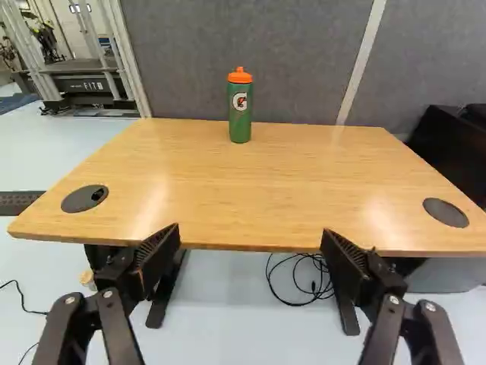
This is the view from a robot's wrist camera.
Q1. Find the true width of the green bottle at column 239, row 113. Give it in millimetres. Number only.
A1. 69

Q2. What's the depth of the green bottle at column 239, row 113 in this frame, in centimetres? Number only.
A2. 56.0

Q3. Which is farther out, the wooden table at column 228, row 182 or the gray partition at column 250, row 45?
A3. gray partition

